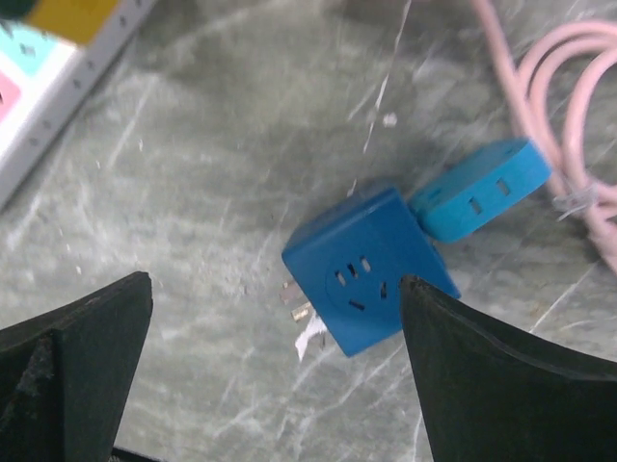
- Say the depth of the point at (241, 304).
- 0.254 m
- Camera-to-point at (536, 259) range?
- 0.239 m
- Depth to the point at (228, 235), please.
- 0.246 m
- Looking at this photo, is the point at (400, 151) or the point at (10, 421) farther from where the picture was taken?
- The point at (400, 151)
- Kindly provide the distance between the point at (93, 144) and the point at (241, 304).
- 0.129 m
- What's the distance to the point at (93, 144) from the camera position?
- 0.240 m
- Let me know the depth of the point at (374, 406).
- 0.262 m
